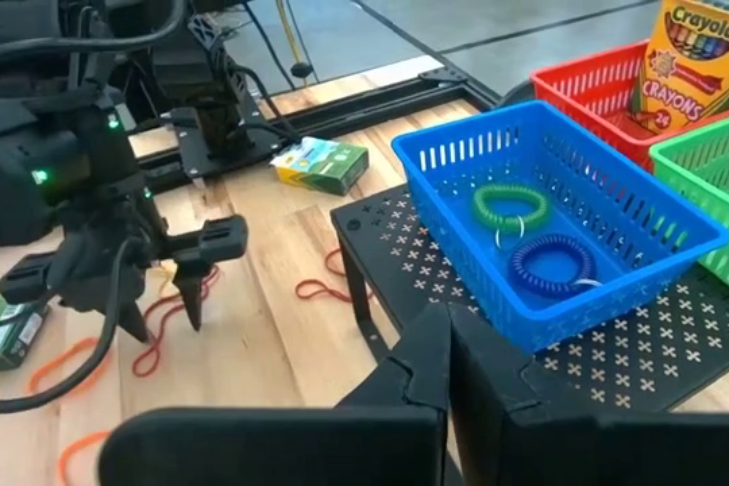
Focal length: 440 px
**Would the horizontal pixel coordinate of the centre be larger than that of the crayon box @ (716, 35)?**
no

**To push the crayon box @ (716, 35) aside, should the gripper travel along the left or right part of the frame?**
right

